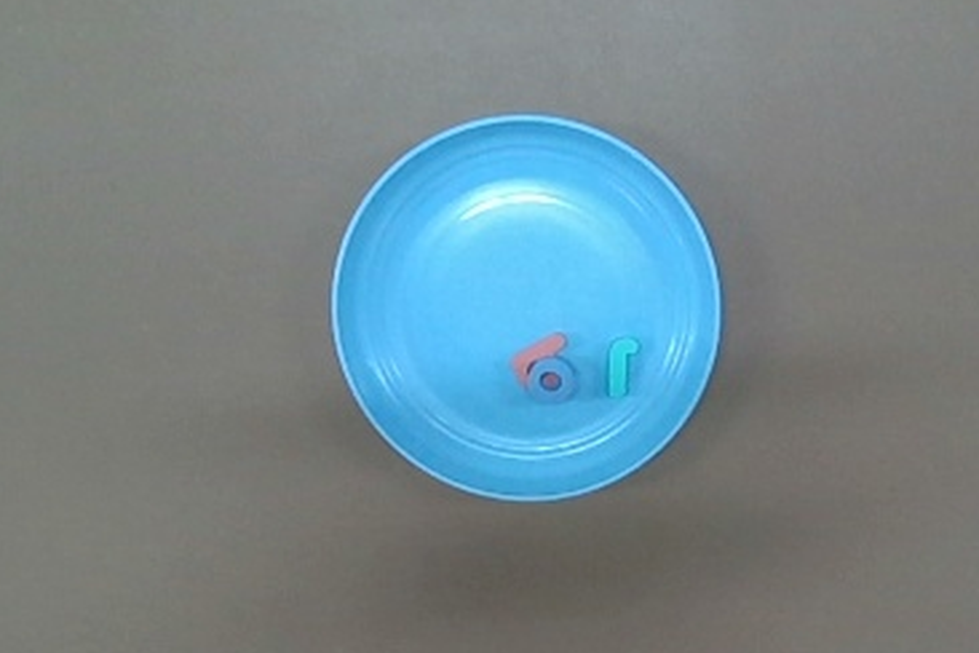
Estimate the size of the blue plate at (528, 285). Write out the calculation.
Actual size ≈ 19.7 cm
Edge pixels: (333, 307), (720, 307)
Size in the image = 720 − 333 = 387 px
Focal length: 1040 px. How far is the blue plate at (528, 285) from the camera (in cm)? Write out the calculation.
Distance = focal length × actual size / size in the image = 1040 × 19.7 / 387 = 52.9 cm
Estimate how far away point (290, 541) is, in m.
0.58
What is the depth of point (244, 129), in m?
0.53
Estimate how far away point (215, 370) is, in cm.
55.4
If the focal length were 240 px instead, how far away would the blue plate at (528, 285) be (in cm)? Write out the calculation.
Distance = focal length × actual size / size in the image = 240 × 19.7 / 387 = 12.2 cm
